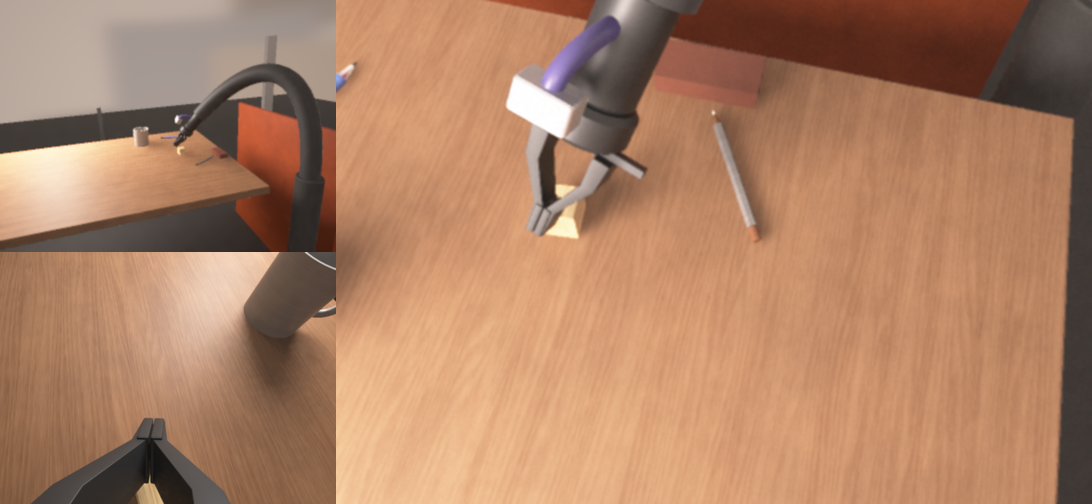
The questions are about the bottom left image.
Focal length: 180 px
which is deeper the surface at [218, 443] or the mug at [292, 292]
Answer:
mug at [292, 292]
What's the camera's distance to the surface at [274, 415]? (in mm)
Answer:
182
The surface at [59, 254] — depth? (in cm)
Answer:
23.5
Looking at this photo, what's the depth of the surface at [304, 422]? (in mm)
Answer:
184
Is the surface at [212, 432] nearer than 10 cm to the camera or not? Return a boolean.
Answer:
false
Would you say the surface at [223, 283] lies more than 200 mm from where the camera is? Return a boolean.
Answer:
true
